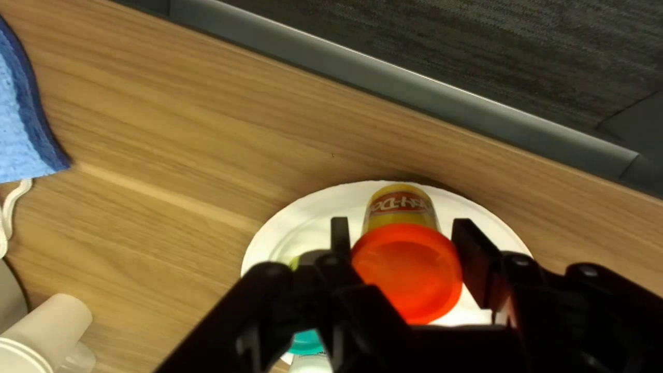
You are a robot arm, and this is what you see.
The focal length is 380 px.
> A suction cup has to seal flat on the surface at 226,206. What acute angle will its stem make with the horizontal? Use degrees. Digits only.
90
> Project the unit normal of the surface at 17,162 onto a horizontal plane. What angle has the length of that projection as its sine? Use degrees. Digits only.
9
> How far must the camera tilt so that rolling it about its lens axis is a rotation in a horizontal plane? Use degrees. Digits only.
31
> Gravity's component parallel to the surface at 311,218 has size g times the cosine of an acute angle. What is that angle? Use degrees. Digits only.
59
